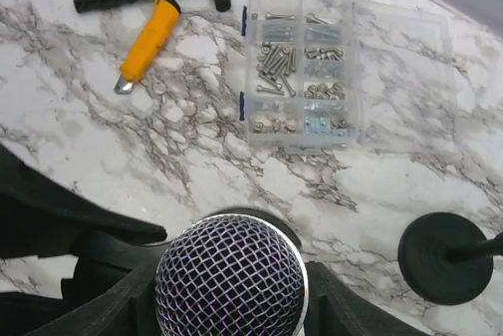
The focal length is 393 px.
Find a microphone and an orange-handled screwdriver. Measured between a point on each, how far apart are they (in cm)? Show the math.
Microphone: at (231, 303), depth ≈ 11.2 cm
Orange-handled screwdriver: at (151, 41), depth ≈ 48.8 cm
Gap across the image ≈ 27.6 cm
Depth gap = 48.8 - 11.2 = 37.6 cm
Distance = √(gap across the image² + depth gap²) = √(27.6² + 37.6²) = 46.6 cm
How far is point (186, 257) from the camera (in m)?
0.12
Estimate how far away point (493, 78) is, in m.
0.52
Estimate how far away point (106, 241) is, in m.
0.17
